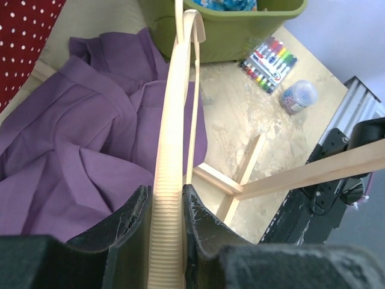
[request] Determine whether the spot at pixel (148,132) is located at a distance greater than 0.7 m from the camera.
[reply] No.
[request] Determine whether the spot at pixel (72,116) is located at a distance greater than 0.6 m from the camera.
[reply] No.
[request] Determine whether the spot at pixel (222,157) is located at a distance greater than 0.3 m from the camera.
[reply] Yes.
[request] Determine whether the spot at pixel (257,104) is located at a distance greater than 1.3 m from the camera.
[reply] No.
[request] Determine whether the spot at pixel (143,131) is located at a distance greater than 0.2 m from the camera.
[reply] Yes.
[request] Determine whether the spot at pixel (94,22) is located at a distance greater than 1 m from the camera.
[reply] No.
